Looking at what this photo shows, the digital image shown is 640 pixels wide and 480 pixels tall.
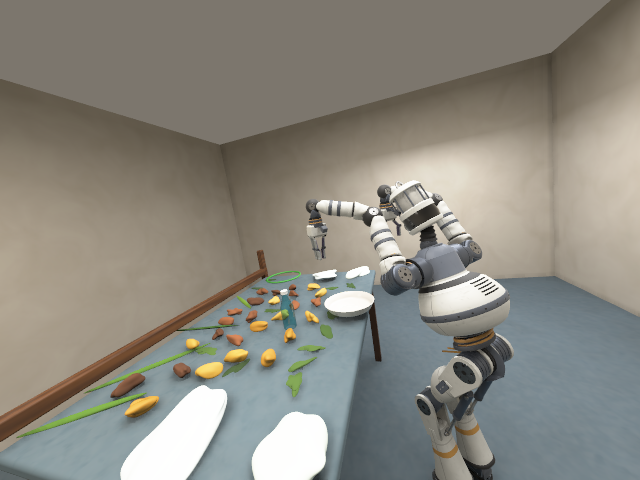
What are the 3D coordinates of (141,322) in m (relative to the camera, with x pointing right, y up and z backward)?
(-1.881, -0.869, -2.481)

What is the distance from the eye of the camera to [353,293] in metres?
1.344

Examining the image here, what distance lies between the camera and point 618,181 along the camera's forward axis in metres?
2.024

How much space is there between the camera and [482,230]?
10.223 ft

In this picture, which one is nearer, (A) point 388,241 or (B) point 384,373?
(A) point 388,241

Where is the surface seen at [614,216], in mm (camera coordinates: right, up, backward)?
(2622, 209, -2096)

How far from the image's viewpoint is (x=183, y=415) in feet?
2.167

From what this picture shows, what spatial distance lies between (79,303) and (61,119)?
5.239 ft

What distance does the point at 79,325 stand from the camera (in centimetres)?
200.4

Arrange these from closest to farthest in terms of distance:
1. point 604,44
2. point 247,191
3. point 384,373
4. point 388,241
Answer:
1. point 388,241
2. point 384,373
3. point 604,44
4. point 247,191

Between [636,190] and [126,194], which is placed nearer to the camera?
[636,190]

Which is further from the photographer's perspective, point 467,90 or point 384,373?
point 467,90

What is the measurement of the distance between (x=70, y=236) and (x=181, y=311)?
54.05 inches

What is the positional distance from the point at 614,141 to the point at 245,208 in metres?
4.326

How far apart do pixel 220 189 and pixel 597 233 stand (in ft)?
15.340

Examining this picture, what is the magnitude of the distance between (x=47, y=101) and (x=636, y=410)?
14.815 ft

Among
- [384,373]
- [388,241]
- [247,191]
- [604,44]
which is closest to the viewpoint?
[388,241]

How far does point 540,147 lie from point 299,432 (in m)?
3.813

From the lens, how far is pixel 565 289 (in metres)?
2.612

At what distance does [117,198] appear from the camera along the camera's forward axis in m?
2.390

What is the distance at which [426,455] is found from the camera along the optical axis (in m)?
1.195

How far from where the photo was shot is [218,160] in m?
3.897

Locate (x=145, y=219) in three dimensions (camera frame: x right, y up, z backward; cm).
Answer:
(-195.5, 23.0, -263.8)
